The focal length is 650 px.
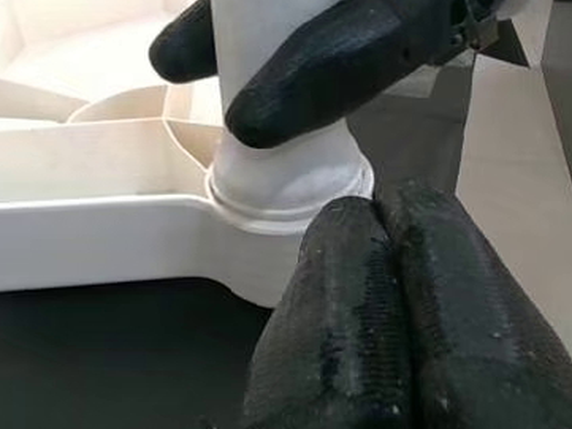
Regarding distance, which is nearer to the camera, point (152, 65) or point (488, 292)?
point (488, 292)

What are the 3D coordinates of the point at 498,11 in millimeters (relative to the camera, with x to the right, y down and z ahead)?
(69, -65, 200)

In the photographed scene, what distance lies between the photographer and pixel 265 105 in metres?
0.16

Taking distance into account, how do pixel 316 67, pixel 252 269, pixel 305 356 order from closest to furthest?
pixel 305 356
pixel 316 67
pixel 252 269

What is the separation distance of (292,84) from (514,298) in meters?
0.10

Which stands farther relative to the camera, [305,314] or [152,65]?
[152,65]

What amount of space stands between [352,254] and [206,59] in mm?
148

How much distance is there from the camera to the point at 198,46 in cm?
20.4

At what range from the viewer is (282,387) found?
62 millimetres

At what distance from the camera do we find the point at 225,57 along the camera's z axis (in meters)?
0.18

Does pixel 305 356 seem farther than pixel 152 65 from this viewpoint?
No

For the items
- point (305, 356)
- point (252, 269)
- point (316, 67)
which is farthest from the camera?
point (252, 269)

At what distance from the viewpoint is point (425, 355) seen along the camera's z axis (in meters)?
0.06

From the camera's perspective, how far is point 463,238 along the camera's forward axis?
0.246 feet

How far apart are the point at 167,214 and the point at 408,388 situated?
18.2 centimetres

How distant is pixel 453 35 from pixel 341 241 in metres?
0.12

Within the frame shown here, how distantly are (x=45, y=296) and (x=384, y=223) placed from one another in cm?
19.7

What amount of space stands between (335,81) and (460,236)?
3.80 inches

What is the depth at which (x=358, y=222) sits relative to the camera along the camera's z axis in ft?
0.26

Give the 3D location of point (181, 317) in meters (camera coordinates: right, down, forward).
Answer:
(-0.037, 0.037, 0.243)

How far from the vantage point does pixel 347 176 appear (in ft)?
0.68

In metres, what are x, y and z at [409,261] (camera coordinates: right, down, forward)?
(0.014, 0.005, 0.072)

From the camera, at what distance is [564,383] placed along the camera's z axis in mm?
60
